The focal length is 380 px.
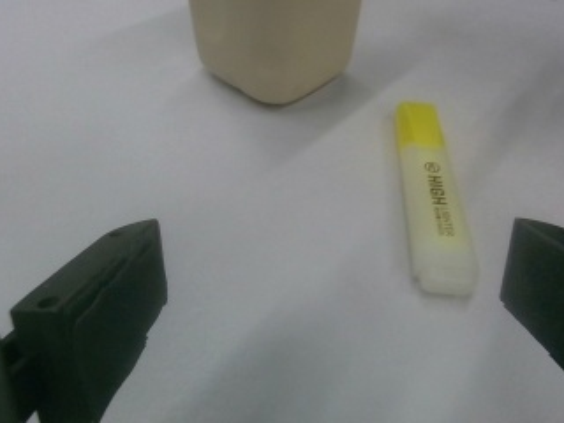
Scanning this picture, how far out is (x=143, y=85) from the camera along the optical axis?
0.796ft

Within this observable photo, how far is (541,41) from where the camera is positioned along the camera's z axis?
0.304 metres

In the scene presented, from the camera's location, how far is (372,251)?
0.168 m

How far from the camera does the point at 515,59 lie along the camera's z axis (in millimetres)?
283

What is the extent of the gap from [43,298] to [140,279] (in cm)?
2.1

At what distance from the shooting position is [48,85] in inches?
9.44

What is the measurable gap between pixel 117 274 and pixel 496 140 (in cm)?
22.3

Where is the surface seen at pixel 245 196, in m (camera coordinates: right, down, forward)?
(-0.017, -0.007, 0.187)

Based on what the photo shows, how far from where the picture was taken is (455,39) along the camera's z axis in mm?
300

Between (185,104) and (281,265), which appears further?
(185,104)

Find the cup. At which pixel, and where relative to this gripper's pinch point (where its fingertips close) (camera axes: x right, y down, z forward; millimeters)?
(275,44), offset (-17, -92, 81)

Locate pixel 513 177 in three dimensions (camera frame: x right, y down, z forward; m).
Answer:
(0.126, -0.019, 0.202)

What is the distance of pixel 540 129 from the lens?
0.751 feet

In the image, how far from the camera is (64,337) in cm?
5.9

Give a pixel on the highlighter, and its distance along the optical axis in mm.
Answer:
(436,201), 168 mm

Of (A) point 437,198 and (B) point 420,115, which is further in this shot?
(B) point 420,115

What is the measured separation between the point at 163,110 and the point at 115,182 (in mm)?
60

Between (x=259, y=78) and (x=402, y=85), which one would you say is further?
(x=402, y=85)

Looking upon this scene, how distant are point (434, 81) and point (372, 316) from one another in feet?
0.605
